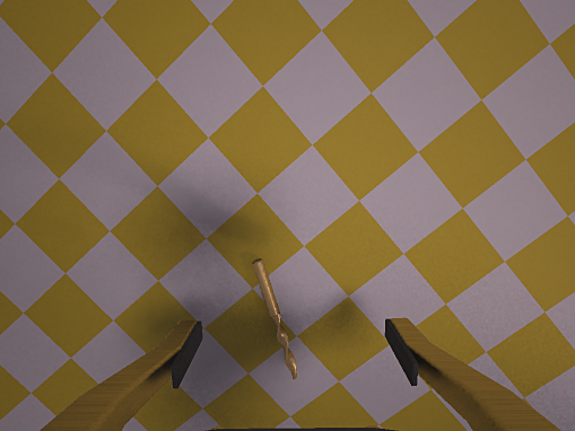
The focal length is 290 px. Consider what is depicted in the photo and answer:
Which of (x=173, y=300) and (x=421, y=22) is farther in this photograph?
(x=173, y=300)

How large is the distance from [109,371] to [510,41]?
323 mm

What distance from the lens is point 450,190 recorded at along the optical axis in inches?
6.82

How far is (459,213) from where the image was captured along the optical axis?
0.575 ft

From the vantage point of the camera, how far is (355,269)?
18.4cm

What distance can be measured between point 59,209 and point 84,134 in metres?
0.05

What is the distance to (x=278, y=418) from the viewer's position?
0.20m

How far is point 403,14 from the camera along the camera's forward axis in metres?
0.16

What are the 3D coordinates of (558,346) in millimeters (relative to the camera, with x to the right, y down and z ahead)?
(175, 85, 187)

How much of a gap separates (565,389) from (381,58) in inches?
9.62

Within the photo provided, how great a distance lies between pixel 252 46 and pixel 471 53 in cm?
12.1

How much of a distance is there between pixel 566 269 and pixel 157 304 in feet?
0.85

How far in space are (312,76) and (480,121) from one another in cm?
9.9

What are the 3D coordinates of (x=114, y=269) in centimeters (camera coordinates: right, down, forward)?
(-11.2, 3.5, 19.0)

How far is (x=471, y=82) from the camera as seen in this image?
16.3cm

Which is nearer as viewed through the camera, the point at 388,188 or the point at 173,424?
the point at 388,188

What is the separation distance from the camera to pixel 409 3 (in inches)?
6.19

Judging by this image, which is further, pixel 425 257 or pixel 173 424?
pixel 173 424

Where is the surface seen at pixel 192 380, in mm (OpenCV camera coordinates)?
(-66, 115, 202)

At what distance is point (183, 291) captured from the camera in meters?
0.19

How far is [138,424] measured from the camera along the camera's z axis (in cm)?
21.0
